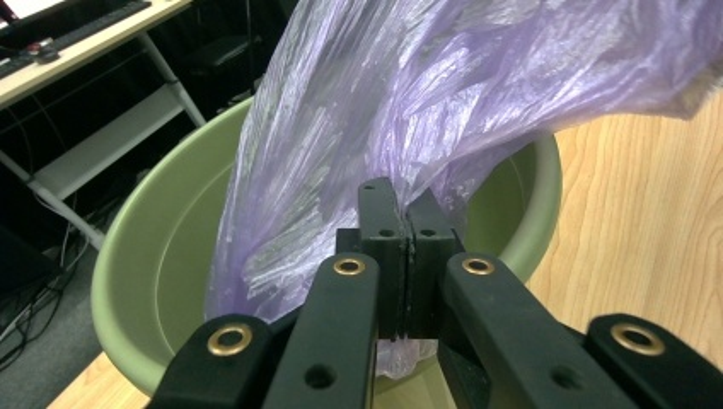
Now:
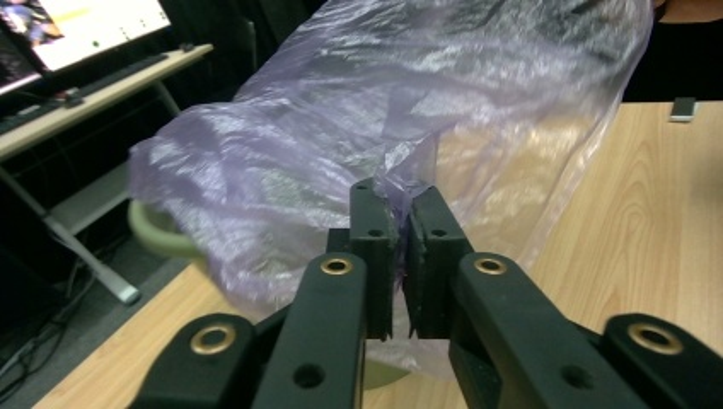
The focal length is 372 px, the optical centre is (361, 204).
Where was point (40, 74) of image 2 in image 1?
[8, 22]
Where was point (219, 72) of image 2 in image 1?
[209, 21]
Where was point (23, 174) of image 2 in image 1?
[1, 136]
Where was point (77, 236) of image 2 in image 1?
[66, 200]
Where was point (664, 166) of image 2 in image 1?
out of view
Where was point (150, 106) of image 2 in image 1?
[136, 61]
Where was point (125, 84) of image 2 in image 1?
[105, 36]
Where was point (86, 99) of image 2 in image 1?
[61, 54]
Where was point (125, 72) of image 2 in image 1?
[104, 22]
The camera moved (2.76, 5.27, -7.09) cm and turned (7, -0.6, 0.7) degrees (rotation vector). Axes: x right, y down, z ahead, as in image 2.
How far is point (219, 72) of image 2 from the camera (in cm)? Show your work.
In image 1: (209, 21)
Lens distortion: small
Corrected for the turn = (209, 21) rotated by (-7, 0.6, -0.7) degrees = (219, 77)
Shift in y = 77 − 72 = 5 px, too small to triangulate
Depth ≈ 219.8 cm
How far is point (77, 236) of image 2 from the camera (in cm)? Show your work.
In image 1: (66, 200)
Lens distortion: small
Corrected for the turn = (66, 200) rotated by (-7, 0.6, -0.7) degrees = (71, 249)
Shift in y = 249 − 236 = 13 px
Pixels from centre = 249 − 204 = 45 px
Depth = (focal length × move down − pixels from centre × move ahead) / shift = (372 × 5.27 − 45 × (-7.09)) / 13 = (1960.44 − (-319.05)) / 13 = 2279.49 / 13 = 175.3 cm
